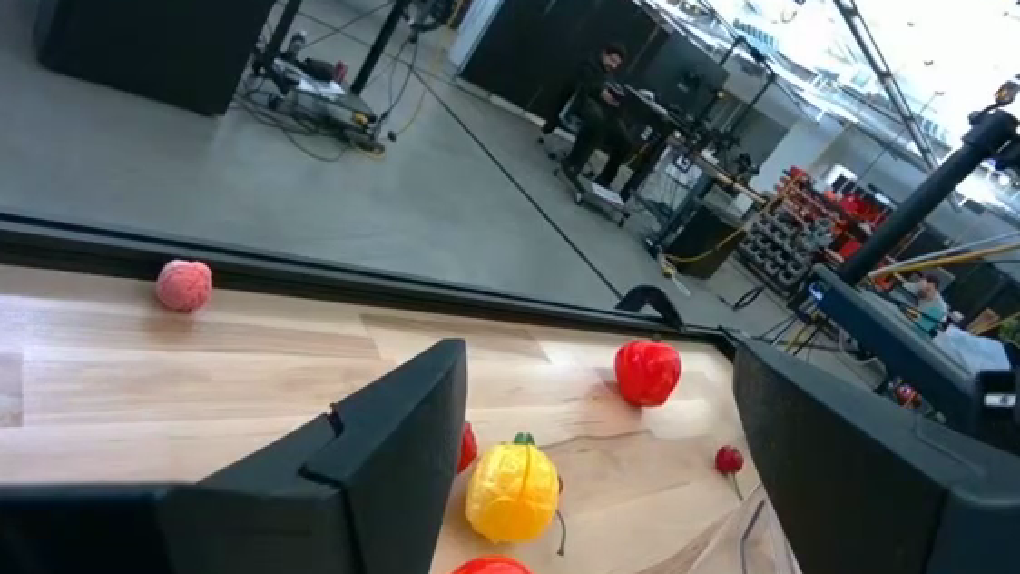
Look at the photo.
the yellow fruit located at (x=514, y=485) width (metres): 0.045
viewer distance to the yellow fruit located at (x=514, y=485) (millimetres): 282
